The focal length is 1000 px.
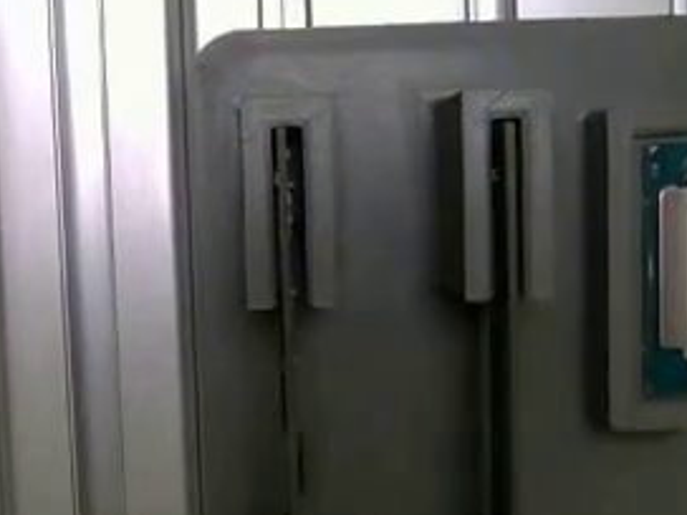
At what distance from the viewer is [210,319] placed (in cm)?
18.7

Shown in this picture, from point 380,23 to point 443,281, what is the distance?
0.050m

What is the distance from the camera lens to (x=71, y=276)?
18.8 centimetres

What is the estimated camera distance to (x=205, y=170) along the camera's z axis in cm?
18.5

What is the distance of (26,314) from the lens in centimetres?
18.7

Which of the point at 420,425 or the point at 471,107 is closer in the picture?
the point at 471,107

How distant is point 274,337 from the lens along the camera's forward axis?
0.187 meters

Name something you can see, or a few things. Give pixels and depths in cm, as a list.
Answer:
- ram [286, 326]: 16.6 cm

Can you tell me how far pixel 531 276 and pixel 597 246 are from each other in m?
0.025

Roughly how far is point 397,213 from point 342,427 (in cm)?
4.2

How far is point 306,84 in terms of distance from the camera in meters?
0.185

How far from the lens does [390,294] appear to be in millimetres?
188

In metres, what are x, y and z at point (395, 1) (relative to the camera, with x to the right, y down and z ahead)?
(0.009, -0.049, 0.192)

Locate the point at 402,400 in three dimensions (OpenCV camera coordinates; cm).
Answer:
(1.1, 2.7, 18.9)

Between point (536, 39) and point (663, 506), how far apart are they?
92mm

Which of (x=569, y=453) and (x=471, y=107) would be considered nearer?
(x=471, y=107)

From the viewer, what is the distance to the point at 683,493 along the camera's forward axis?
0.196 meters
